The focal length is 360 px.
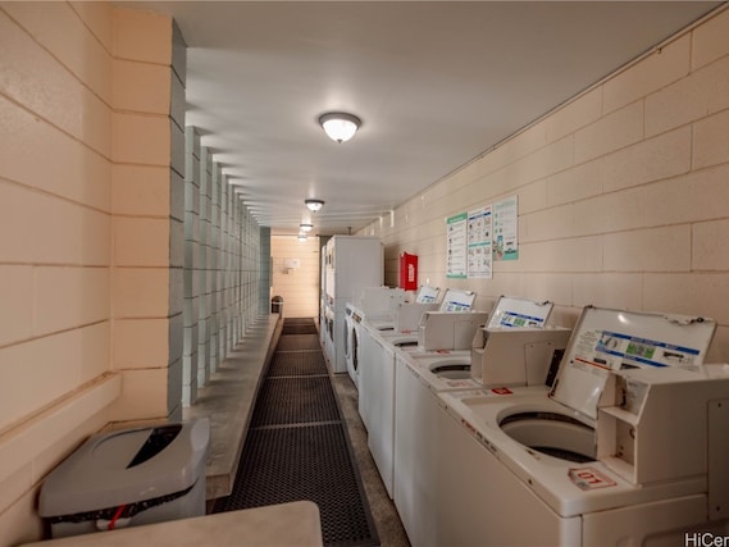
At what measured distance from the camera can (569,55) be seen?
153cm

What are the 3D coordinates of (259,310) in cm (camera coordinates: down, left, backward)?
(86, 239, -837)

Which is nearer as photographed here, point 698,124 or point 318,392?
point 698,124

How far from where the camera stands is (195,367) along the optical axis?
2602 mm

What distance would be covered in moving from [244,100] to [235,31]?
2.06ft

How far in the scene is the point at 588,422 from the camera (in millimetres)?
1302

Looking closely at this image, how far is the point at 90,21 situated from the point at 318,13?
2.57ft

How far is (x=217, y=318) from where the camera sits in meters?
3.50

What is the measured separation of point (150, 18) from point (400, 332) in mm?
2472

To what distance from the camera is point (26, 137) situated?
98 cm

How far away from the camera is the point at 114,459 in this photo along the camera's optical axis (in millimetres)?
1144

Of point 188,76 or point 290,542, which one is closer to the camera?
point 290,542

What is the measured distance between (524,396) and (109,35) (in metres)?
2.21

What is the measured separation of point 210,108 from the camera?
7.28 feet

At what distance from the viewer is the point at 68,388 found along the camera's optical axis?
117cm

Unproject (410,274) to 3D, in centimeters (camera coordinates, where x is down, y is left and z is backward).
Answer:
(2, -58, -433)

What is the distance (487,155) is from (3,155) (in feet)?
8.87

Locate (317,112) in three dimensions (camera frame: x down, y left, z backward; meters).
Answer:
(-0.99, 0.28, -2.22)

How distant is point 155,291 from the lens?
4.87 feet

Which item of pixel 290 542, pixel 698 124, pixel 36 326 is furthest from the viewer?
pixel 698 124

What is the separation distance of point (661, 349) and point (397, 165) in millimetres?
2566

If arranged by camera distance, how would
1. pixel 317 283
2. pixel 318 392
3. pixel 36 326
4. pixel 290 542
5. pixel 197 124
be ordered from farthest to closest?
pixel 317 283, pixel 318 392, pixel 197 124, pixel 36 326, pixel 290 542
